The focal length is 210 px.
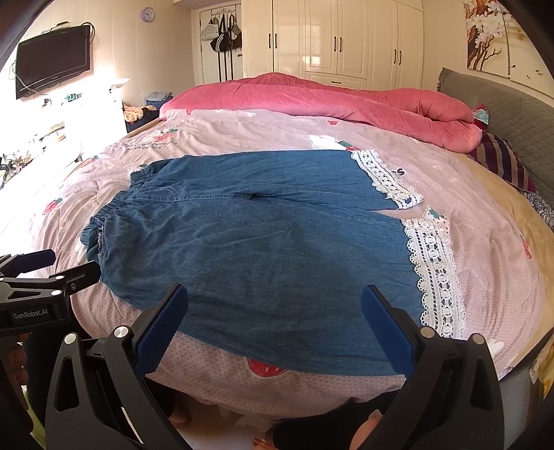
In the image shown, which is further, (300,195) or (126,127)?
(126,127)

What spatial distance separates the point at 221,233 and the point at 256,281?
79 millimetres

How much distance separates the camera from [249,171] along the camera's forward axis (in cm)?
37.6

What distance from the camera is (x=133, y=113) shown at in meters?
1.35

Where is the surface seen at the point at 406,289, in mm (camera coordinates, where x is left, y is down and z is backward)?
(-132, 61, -178)

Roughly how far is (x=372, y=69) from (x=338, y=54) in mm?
470

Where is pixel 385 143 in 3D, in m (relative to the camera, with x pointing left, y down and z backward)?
(-0.321, -0.246, -0.520)

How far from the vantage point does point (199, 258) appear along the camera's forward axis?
0.712ft

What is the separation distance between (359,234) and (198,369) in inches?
8.96

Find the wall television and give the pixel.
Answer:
(52, 61)

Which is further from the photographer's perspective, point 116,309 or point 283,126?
point 283,126

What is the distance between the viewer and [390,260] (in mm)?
207

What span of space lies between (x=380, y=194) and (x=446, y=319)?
0.758ft

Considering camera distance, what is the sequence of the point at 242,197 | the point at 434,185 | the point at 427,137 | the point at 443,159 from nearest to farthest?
the point at 242,197, the point at 434,185, the point at 443,159, the point at 427,137

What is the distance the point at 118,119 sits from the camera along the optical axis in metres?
1.21

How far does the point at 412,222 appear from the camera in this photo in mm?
245

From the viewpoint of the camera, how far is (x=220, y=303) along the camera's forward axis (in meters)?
0.18

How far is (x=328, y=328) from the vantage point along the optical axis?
0.16 metres
